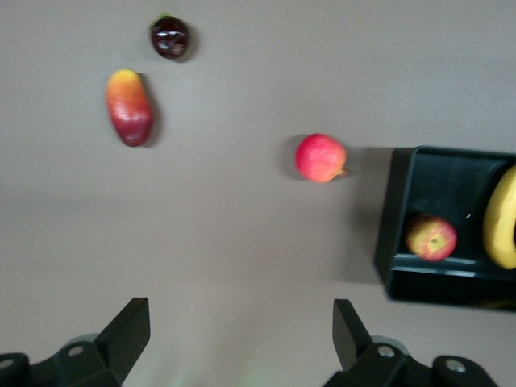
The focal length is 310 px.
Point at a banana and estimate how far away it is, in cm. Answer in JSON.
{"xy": [501, 211], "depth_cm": 50.1}
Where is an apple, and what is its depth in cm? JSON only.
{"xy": [430, 237], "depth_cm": 48.4}
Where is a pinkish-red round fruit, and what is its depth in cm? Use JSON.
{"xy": [321, 156], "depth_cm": 46.6}
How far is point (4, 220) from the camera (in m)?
0.597
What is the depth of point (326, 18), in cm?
48.7
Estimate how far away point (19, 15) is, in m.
0.511
